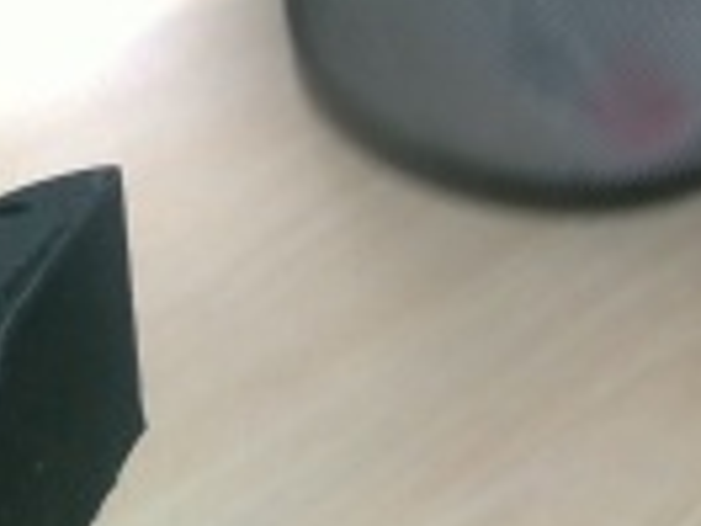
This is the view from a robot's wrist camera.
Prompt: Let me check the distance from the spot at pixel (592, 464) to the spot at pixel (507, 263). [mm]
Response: 71

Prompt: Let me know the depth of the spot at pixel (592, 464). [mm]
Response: 301

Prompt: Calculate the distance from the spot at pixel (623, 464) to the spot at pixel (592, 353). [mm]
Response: 36

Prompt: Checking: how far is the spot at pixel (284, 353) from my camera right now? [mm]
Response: 325

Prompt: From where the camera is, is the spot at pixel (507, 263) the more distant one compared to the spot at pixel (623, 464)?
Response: yes

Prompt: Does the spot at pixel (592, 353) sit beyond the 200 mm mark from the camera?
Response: yes

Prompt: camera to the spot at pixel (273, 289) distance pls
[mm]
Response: 341

